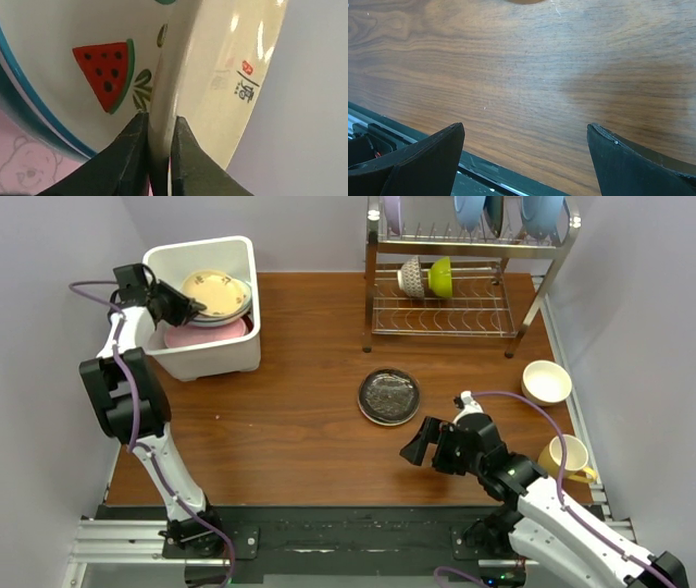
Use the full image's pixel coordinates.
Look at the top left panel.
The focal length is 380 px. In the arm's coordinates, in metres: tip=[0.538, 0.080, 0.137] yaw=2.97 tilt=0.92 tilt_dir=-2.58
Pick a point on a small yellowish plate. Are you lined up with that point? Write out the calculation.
Small yellowish plate: at (239, 16)
Spot straight below the gripper: (117, 101)
Error right in the image ≈ 0.071 m
Error up in the image ≈ 0.031 m
Image right, in the arm's axes = (cos(yaw), sin(yaw)) = (cos(2.97), sin(2.97)) = (-0.985, 0.171)
Image up, in the arm's axes = (-sin(yaw), cos(yaw)) = (-0.171, -0.985)
Move = error right · image right + error up · image up = 0.071 · (-0.985, 0.171) + 0.031 · (-0.171, -0.985) = (-0.075, -0.018) m
Goal = tip + move = (0.538, 0.080) + (-0.075, -0.018) = (0.463, 0.062) m
Length of the move = √((-0.075)² + (-0.018)²) = 0.077 m
Lined up (within 0.02 m)? 0.077 ≥ 0.02, so no
